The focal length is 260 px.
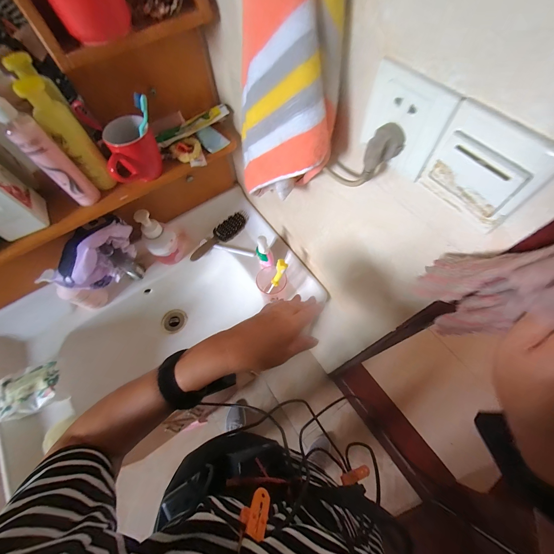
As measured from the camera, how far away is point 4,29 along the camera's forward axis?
0.774 meters

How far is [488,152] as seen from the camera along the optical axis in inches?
8.04

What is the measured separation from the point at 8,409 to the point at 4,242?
36.4 centimetres

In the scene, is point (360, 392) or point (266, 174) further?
point (360, 392)

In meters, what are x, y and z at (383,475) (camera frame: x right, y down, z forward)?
(0.454, 0.850, 1.102)

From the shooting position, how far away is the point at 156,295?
801mm

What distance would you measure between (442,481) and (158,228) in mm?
1398

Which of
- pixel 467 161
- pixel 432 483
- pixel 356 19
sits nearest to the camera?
pixel 467 161

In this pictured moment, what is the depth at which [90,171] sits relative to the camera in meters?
0.490

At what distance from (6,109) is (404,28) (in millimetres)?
516

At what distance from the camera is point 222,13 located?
418mm

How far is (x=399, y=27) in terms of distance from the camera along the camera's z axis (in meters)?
0.217

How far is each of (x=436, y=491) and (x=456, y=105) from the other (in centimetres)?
137.2

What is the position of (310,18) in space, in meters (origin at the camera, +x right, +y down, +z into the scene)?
(0.029, -0.226, 0.226)

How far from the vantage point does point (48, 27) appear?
1.116 ft

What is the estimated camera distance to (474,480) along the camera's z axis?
0.947 metres

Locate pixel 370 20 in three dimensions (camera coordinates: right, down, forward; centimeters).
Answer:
(8.4, -23.2, 23.3)

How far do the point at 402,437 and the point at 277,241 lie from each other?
110.9 cm

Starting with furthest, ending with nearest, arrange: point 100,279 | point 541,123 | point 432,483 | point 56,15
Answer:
point 432,483
point 100,279
point 56,15
point 541,123

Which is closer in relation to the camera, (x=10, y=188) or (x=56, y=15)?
(x=56, y=15)

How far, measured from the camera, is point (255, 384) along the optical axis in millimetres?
1343

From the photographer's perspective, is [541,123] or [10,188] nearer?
[541,123]

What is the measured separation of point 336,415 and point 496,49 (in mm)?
1305
